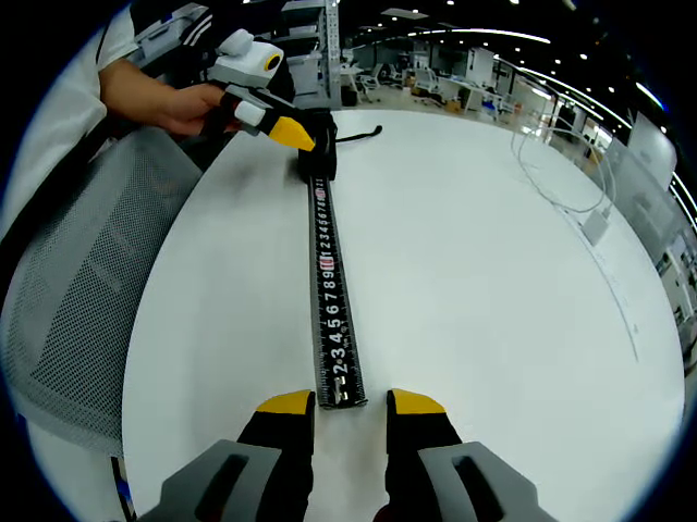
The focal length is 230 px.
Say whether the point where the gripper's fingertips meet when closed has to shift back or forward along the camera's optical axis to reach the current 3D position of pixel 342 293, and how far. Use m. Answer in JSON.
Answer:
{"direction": "forward", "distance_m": 0.034}

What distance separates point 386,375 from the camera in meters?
0.14

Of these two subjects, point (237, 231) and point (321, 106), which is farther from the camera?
point (321, 106)

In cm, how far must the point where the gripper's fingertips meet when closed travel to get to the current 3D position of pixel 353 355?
1.6

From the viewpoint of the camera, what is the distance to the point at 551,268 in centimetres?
18.5

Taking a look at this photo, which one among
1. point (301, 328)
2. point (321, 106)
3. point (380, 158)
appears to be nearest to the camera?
point (301, 328)

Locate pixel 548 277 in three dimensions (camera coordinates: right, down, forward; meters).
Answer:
(0.205, 0.002, 0.178)

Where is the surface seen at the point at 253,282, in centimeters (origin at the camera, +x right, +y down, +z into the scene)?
(-8.1, 0.5, 17.5)

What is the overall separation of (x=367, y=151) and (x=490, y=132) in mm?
421

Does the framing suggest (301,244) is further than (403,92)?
No

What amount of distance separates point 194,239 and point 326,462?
241 millimetres

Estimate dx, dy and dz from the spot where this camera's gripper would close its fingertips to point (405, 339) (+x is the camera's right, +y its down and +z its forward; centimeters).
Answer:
(3.2, -1.8, 2.3)

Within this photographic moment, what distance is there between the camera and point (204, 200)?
0.826ft

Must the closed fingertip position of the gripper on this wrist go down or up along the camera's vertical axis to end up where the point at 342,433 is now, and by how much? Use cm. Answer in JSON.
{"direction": "down", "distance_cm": 3.1}

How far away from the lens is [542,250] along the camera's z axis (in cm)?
19.9

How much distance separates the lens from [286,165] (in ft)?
0.94

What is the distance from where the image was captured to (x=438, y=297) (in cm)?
16.7

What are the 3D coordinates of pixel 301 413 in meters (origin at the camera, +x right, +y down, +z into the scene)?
(-0.023, 0.061, 0.087)

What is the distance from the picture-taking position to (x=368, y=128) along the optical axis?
37.7 centimetres

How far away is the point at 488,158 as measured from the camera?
12.95 inches

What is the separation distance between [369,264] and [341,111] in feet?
1.61

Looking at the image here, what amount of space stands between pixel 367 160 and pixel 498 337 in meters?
0.27

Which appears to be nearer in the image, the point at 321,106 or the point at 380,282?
the point at 380,282

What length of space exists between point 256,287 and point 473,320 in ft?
0.56

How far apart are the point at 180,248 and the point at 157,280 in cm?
4.4

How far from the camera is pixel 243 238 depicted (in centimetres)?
20.4

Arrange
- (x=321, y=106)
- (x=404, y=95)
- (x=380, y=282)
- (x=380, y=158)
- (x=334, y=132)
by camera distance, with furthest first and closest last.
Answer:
(x=404, y=95) > (x=321, y=106) > (x=380, y=158) > (x=334, y=132) > (x=380, y=282)
